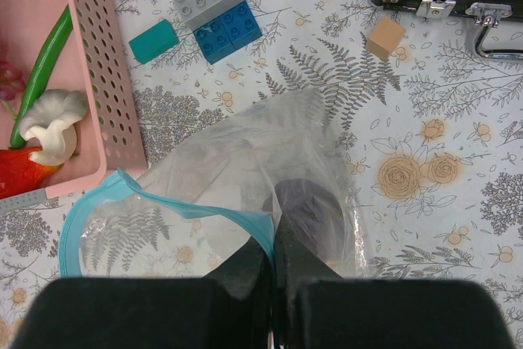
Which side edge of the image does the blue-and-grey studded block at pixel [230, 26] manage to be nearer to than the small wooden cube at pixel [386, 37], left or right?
left
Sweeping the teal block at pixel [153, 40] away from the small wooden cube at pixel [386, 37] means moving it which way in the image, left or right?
left
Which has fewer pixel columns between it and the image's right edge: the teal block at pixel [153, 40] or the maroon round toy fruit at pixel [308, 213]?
the maroon round toy fruit
